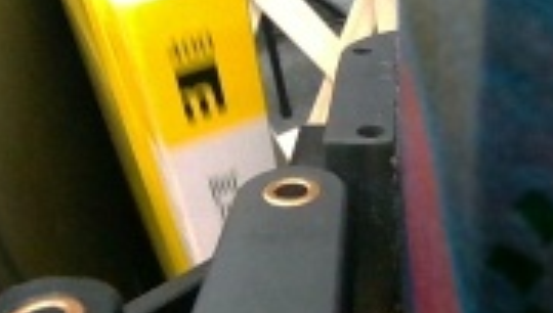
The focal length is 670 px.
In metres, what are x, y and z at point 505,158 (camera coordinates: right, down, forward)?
(0.015, 0.000, 0.041)

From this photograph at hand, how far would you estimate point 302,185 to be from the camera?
0.081 meters

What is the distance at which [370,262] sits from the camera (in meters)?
0.092

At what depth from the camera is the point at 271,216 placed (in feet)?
0.248

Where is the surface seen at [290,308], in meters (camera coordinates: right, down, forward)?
(0.002, 0.014, 0.062)

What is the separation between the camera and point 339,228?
7.2 centimetres

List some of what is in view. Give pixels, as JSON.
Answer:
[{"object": "yellow book", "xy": [155, 29]}]

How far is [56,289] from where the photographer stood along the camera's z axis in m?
0.071

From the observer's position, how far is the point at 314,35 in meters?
0.268

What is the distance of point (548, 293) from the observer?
0.147ft

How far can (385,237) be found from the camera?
0.090 m
